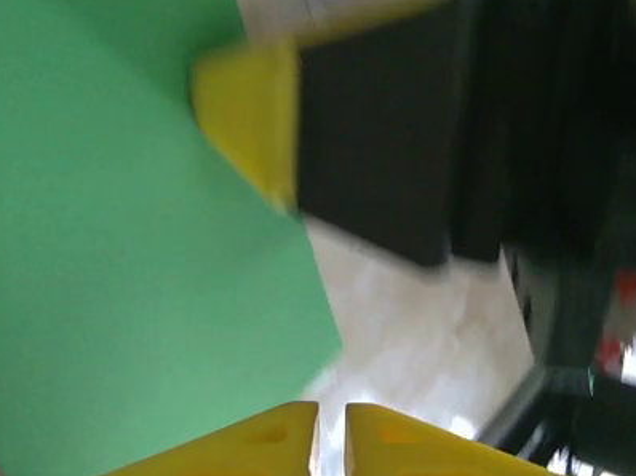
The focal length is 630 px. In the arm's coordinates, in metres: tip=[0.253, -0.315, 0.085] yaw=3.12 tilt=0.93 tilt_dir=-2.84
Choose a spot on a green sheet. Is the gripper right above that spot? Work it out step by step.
Green sheet: at (95, 289)
Spot straight below the gripper: (79, 319)
Offset right in the picture ≈ 0.004 m
Offset up in the picture ≈ 0.005 m
Picture right, in the arm's axes = (cos(yaw), sin(yaw)) = (cos(3.12), sin(3.12)) = (-1.000, 0.022)
Picture up, in the arm's axes = (-sin(yaw), cos(yaw)) = (-0.022, -1.000)
Move = offset right × picture right + offset up × picture up = 0.004 × (-1.000, 0.022) + 0.005 × (-0.022, -1.000) = (-0.004, -0.005) m
Goal = tip + move = (0.253, -0.315) + (-0.004, -0.005) = (0.249, -0.320) m
Length of the move = √((-0.004)² + (-0.005)²) = 0.006 m
Lined up (within 0.02 m)? 0.006 < 0.02, so yes
